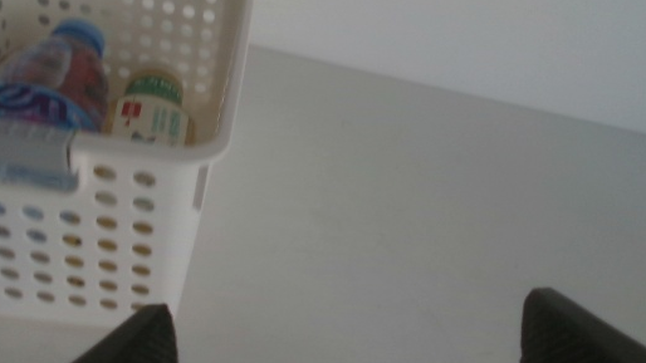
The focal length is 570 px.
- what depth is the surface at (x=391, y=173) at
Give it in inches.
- about 19.7 in
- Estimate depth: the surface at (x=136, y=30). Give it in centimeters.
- about 44.9 cm
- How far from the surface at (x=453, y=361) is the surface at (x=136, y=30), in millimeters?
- about 336 mm
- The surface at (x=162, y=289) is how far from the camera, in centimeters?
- about 29.1 cm
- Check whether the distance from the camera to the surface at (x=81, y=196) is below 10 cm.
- nope
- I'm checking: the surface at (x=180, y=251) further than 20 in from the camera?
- nope
